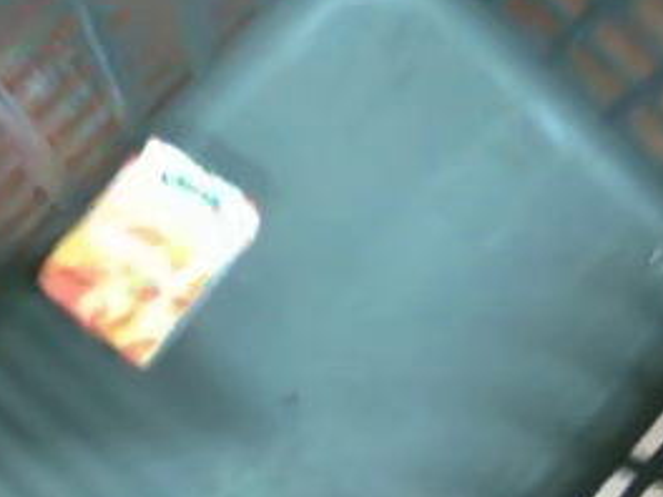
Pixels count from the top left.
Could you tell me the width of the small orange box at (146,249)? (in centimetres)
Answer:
7.7 cm
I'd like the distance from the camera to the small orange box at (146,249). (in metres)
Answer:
0.309 m
